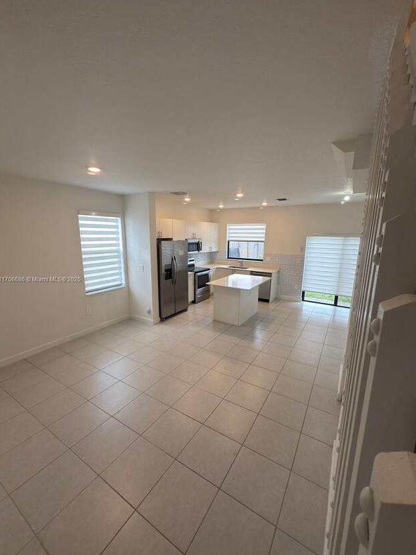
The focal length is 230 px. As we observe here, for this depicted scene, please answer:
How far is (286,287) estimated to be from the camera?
6.15m

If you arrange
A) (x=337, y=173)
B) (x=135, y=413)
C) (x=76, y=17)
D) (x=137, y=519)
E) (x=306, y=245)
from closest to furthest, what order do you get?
(x=76, y=17) < (x=137, y=519) < (x=135, y=413) < (x=337, y=173) < (x=306, y=245)

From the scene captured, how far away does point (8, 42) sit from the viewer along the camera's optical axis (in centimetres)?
93

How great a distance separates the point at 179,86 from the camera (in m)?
1.18

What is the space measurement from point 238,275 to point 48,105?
4.34 metres

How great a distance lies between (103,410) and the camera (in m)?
2.33

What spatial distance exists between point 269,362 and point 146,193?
11.0 feet

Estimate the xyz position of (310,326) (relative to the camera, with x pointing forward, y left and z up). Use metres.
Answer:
(4.47, -1.99, -0.95)

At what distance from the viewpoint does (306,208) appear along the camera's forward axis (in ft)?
18.5

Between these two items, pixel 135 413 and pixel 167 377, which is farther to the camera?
pixel 167 377

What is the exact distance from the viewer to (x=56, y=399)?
2467mm

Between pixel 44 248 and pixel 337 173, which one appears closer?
pixel 337 173

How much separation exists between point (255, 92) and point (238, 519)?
2.51 m

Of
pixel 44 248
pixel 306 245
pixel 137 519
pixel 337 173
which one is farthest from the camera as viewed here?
pixel 306 245

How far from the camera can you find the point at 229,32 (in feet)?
2.86

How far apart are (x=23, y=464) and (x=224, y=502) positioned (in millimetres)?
1566

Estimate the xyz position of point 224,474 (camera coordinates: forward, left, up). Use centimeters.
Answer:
(171, -13, -147)

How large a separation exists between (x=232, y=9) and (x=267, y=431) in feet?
8.78

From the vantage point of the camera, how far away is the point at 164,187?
12.1 ft

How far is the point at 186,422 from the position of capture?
85.0 inches

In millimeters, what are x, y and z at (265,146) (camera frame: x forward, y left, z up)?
(1937, -483, 1096)

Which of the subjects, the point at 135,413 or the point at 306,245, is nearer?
the point at 135,413

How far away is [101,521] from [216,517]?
73 centimetres
